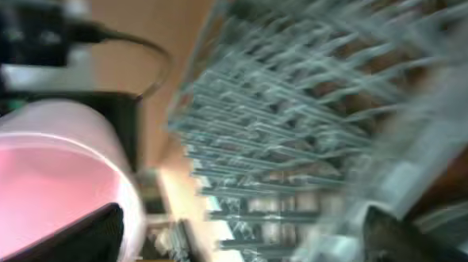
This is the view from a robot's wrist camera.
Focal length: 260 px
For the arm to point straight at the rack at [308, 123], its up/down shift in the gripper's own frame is 8.1cm down.
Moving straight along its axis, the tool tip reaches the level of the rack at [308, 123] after 25.9cm.
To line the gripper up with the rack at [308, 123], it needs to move 9.3cm to the right.
